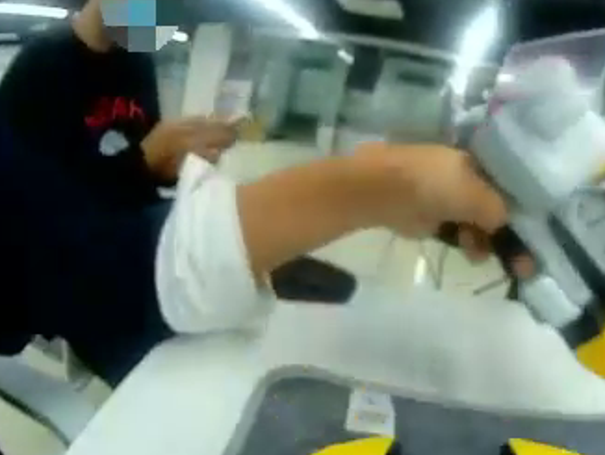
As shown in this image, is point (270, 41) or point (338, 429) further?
point (270, 41)

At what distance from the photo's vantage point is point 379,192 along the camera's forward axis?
23.2 cm

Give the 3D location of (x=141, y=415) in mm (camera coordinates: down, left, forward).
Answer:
(119, 120, 234)

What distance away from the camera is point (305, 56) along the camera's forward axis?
15.668 feet

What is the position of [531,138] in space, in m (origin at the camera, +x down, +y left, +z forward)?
(-0.051, -0.118, 0.181)

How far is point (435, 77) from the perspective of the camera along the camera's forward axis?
4494 millimetres

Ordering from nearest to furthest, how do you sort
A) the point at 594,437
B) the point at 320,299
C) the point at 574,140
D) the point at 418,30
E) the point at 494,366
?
the point at 574,140 → the point at 594,437 → the point at 494,366 → the point at 320,299 → the point at 418,30

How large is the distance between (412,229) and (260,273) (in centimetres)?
10.6

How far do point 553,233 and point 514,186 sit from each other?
0.058m

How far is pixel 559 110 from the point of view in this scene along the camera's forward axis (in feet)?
0.543

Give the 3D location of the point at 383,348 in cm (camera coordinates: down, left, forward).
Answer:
(10.6, -6.8, 33.0)

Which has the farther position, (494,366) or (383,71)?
(383,71)

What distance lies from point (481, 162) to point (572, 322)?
0.348 ft

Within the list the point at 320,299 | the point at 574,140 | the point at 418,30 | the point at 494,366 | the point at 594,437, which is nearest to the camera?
the point at 574,140

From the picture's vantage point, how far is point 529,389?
271 millimetres

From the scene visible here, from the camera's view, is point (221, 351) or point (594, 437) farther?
point (221, 351)

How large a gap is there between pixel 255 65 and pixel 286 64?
1.431 feet

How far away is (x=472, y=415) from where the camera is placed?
9.64 inches

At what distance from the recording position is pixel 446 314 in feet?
1.293

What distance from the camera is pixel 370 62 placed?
4.555m

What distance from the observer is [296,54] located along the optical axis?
4787 millimetres

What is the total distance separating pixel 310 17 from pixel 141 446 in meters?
5.218

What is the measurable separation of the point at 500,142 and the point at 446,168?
0.035m
